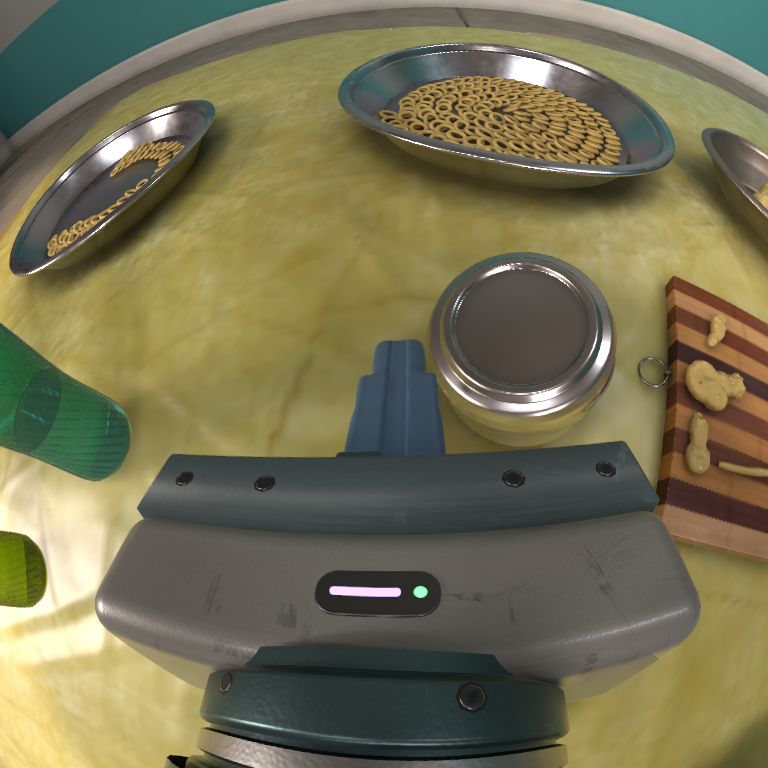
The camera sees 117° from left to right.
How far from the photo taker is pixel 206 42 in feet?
3.143

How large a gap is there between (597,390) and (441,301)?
100mm

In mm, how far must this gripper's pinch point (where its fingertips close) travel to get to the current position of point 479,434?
105

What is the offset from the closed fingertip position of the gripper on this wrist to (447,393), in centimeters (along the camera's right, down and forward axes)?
(2.6, 1.5, 3.2)

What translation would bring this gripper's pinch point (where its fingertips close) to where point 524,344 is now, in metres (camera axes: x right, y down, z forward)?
(0.064, -0.010, 0.017)

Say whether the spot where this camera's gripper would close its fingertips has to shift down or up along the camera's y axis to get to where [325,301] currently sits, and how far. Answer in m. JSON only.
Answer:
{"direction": "up", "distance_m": 0.056}

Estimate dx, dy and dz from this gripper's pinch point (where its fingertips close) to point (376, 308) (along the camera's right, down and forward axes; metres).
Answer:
(-0.013, -0.049, 0.126)

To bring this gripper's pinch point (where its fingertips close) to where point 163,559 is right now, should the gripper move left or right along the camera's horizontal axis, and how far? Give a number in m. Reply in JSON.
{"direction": "left", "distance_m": 0.048}

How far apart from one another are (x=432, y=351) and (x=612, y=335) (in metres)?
0.098

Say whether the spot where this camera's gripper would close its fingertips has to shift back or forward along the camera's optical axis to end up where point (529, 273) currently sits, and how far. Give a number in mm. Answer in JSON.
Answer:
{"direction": "forward", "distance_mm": 30}

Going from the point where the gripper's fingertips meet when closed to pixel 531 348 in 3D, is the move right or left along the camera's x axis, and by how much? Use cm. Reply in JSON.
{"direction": "right", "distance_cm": 6.7}

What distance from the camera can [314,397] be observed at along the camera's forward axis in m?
0.263

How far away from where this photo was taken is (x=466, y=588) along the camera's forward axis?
50mm

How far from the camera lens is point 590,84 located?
40.1 centimetres

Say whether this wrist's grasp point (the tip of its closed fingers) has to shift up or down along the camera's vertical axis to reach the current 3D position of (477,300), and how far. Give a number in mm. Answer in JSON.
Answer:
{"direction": "up", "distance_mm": 36}

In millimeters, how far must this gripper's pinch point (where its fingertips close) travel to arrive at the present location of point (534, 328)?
75

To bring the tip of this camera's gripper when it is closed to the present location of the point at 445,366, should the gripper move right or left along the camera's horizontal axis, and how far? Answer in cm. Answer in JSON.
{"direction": "right", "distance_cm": 2.5}

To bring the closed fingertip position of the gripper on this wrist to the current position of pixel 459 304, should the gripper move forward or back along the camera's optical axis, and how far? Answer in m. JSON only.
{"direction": "forward", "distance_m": 0.040}

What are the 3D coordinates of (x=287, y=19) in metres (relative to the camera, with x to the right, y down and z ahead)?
(-0.369, -1.395, 0.914)

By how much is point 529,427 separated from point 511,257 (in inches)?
3.92
